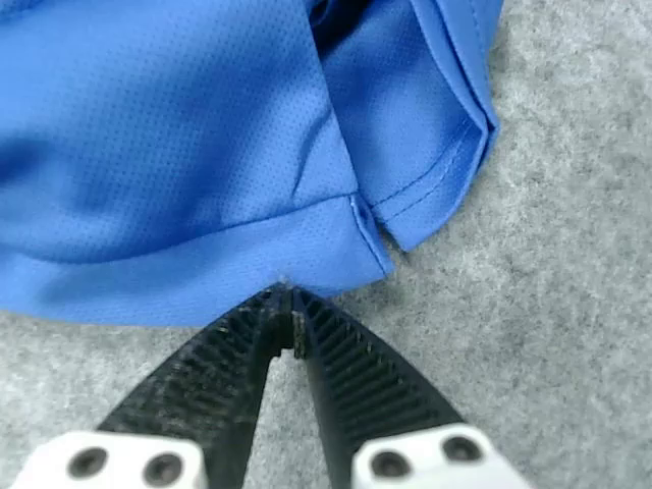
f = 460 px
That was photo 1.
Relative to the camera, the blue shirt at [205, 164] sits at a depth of 122 millimetres.
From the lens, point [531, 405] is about 134 millimetres away.
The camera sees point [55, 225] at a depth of 122 millimetres.
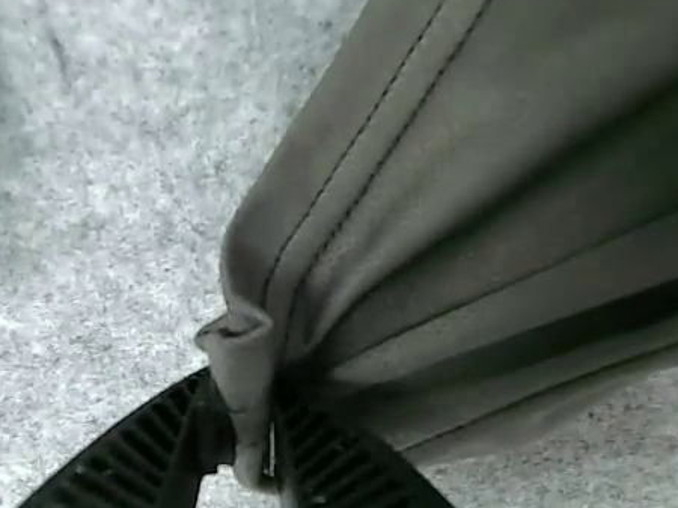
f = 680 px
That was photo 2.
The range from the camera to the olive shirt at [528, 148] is 133 millimetres.
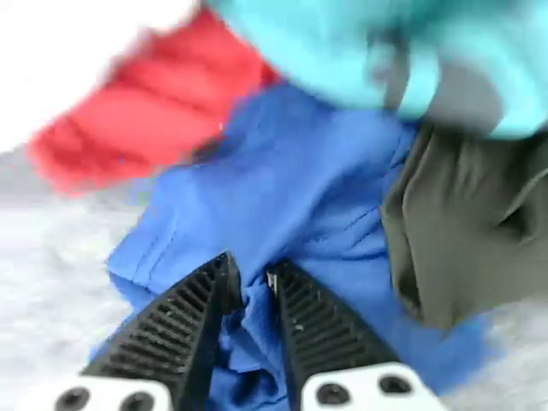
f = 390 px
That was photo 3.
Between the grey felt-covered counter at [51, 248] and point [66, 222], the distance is 14 millimetres.
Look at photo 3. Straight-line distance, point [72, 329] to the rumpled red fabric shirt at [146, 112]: 106 millimetres.
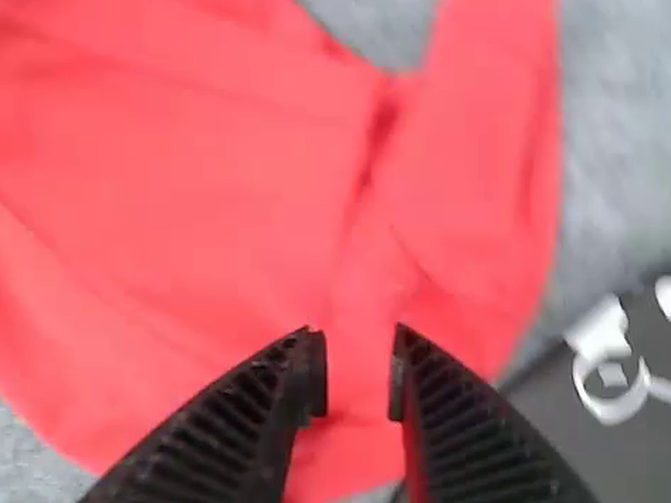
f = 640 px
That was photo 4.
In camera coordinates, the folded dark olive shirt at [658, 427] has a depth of 228 millimetres.
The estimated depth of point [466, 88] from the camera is 199 millimetres.
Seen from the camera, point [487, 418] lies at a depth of 104 millimetres.
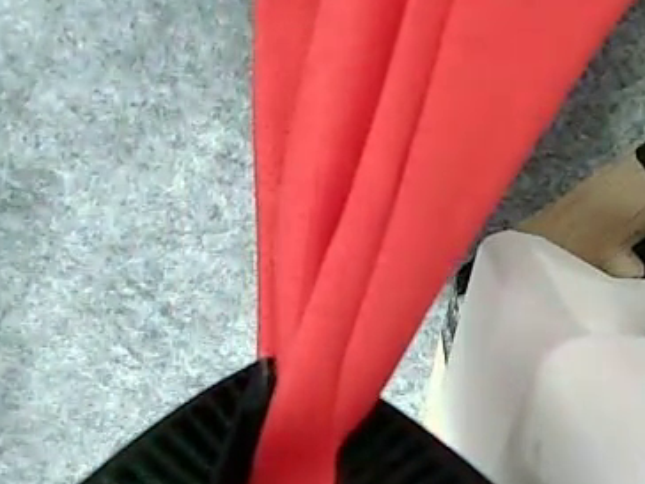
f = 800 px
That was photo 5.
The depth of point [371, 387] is 113 millimetres.
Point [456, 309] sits 184 millimetres from the camera.
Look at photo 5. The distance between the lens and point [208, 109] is 166 millimetres.
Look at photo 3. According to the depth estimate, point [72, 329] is 182 millimetres from the camera.
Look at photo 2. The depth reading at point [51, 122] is 135 millimetres.
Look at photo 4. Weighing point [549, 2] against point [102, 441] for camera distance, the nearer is point [549, 2].
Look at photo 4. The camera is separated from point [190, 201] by 213 millimetres.
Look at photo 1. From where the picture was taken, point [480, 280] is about 137 millimetres away.
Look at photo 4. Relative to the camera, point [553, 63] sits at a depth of 196 millimetres.
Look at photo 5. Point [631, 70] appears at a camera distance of 172 millimetres.
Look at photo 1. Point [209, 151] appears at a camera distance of 121 millimetres.
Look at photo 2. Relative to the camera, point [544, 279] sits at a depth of 150 millimetres.
